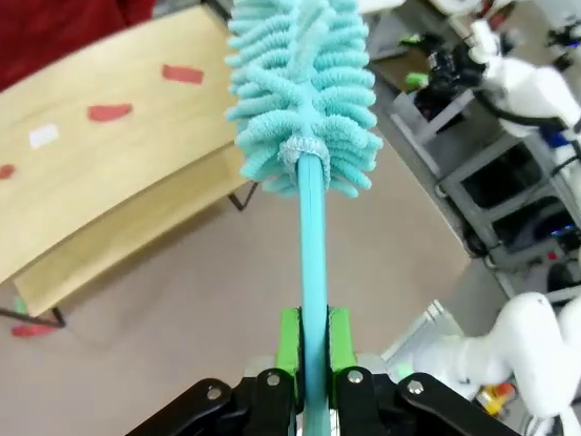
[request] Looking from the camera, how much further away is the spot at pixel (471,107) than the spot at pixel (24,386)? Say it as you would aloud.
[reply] One thousand nine hundred five millimetres.
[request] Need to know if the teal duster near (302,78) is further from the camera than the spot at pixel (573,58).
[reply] No.
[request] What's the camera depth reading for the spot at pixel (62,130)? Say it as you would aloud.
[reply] Three hundred thirty-four millimetres.
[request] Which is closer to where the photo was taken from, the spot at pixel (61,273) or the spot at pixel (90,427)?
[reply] The spot at pixel (61,273).
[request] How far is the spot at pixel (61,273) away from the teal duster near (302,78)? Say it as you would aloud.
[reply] Four hundred sixty-three millimetres.
